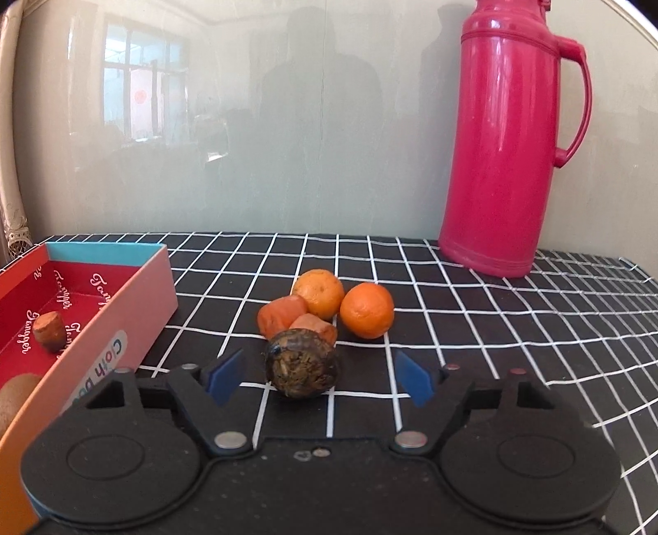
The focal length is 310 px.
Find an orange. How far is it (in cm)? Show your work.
Location: (366, 309)
Edges: (353, 333), (384, 287)
Size in pixels = sqrt((384 - 353)**2 + (333 - 287)**2) = 55 px
Physical size ~ 3.8 cm
Distance from the camera = focal length * physical size / size in pixels = 310 * 3.8 / 55 = 21.4 cm
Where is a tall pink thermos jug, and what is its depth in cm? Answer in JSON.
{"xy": [508, 153], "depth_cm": 25.8}
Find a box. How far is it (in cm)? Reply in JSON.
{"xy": [106, 273], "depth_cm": 22.7}
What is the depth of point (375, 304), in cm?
20.2
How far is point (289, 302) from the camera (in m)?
0.208
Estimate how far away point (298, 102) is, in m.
0.346
